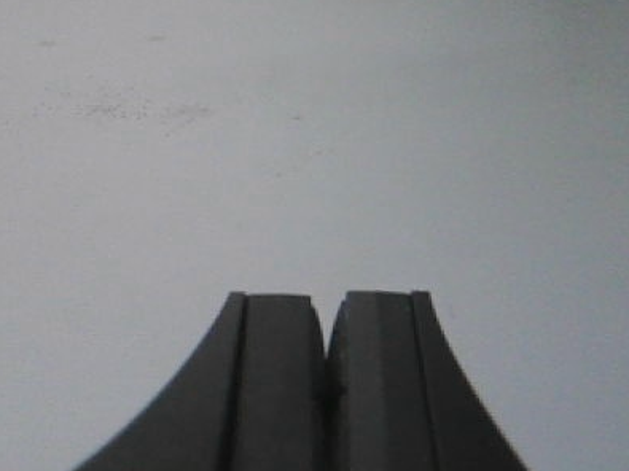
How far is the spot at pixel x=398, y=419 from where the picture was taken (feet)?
0.4 ft
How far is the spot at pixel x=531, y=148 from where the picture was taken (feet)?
5.9 ft
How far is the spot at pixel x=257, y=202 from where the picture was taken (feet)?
5.5 ft
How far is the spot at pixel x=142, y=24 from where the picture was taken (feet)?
8.4 ft
